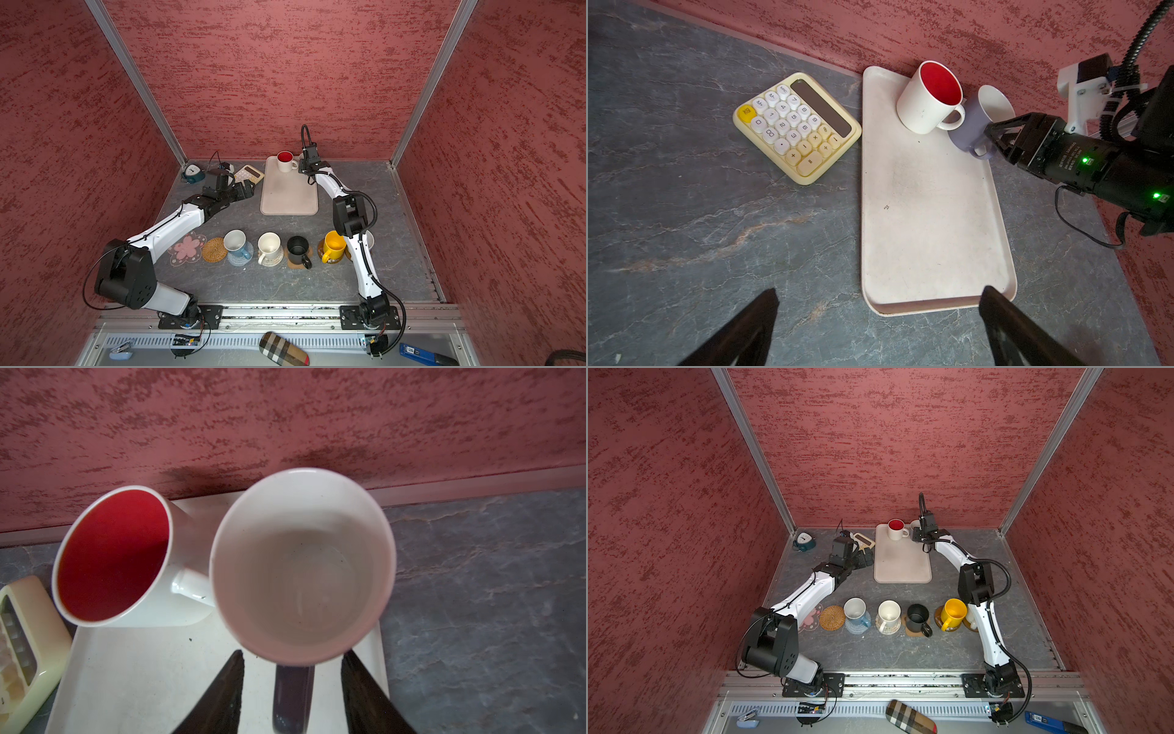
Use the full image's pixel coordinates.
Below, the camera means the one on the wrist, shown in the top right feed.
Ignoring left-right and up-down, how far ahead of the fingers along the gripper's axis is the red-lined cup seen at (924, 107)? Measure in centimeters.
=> 27.7 cm
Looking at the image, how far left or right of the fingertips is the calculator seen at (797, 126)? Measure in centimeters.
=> left 10.7 cm
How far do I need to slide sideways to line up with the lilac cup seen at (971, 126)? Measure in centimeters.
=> right 16.8 cm
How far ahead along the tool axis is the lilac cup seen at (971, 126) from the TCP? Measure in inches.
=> 12.0 in
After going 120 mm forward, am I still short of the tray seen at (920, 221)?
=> yes
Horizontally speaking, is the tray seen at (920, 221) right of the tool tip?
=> yes
